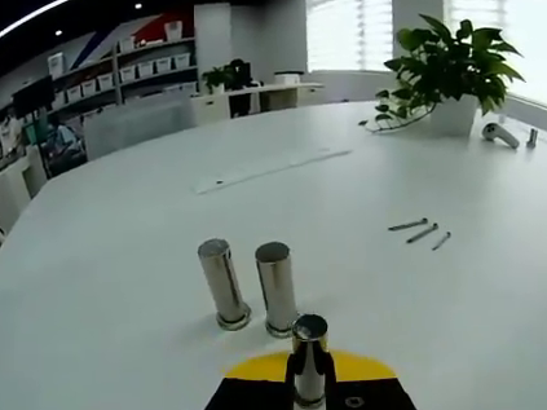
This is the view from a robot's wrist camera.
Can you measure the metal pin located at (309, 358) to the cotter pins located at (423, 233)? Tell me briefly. The distance is about 215 mm.
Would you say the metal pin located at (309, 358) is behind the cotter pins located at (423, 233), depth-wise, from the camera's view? No.
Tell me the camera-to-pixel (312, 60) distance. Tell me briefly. Maybe 3758 mm.
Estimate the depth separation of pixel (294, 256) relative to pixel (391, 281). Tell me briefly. The gap is 44 mm.
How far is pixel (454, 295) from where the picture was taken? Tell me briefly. 175 mm.
